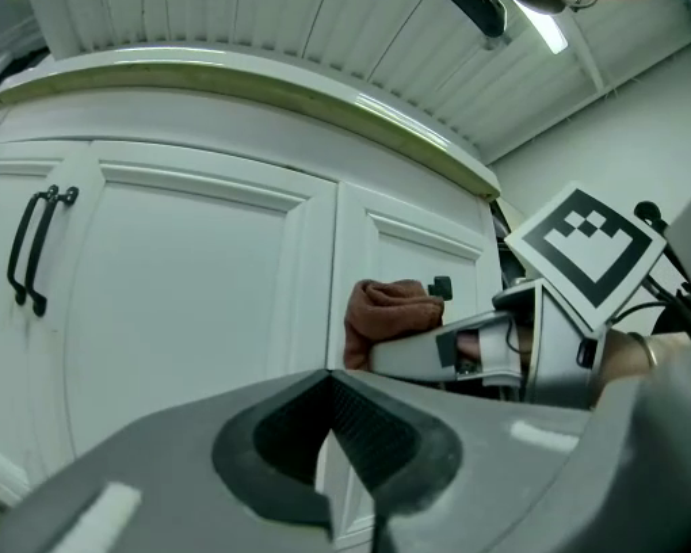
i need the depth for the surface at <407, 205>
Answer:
Roughly 0.251 m from the viewpoint.
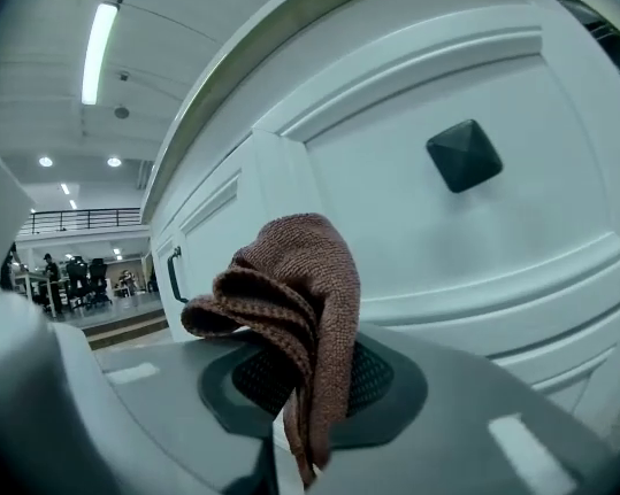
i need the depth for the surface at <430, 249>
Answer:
Roughly 0.089 m from the viewpoint.
